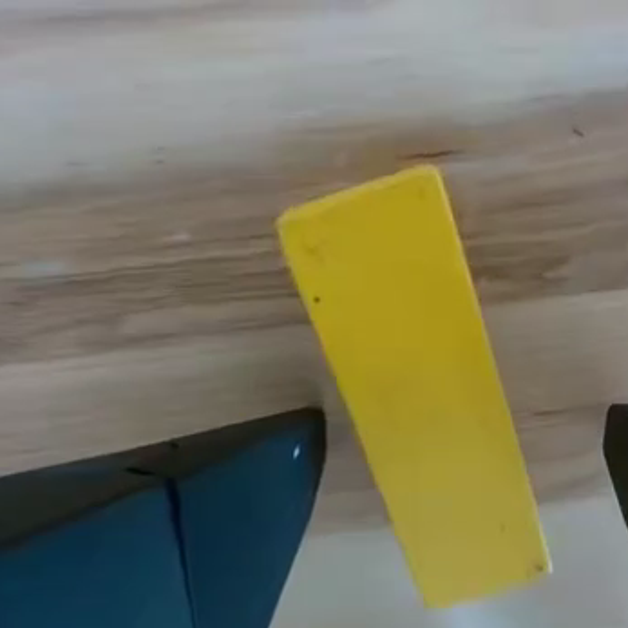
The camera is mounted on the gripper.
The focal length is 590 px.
How far must the arm move sideways so the gripper is aligned with the yellow bar @ [413, 379]? Answer in a sentence.

The off-center distance of the yellow bar @ [413, 379] from the gripper centerline is 0.8 centimeters to the left.

